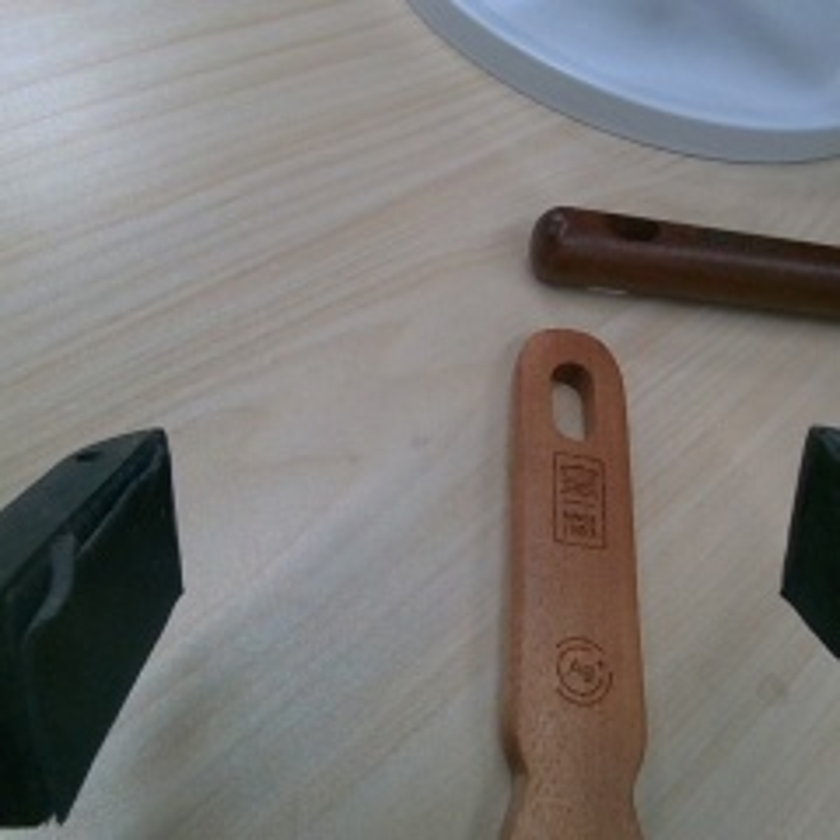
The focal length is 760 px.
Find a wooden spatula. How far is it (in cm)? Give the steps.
Position in the image: (575, 579)
Edge pixels: (509, 584), (635, 584)
Span in pixels = 635 - 509 = 126 px
True span ≈ 2.4 cm
Distance from the camera = focal length * true span / span in pixels = 760 * 2.4 / 126 = 14.5 cm
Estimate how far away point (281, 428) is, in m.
0.159
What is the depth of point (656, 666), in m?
0.147
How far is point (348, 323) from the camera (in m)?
0.176
